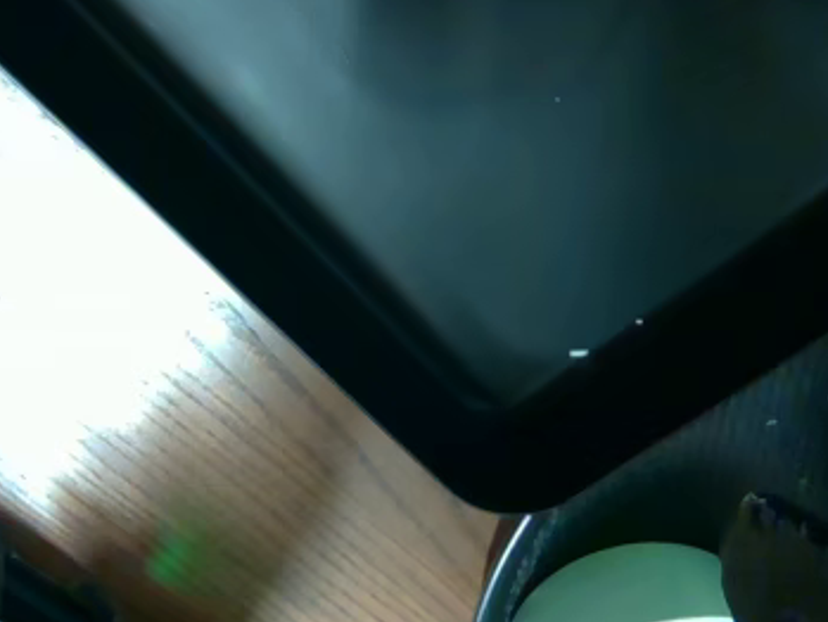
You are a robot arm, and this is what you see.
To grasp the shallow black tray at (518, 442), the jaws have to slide right.
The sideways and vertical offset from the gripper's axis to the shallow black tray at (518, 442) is 49 mm to the right and 86 mm down.
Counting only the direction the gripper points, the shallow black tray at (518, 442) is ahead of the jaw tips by 125 mm.
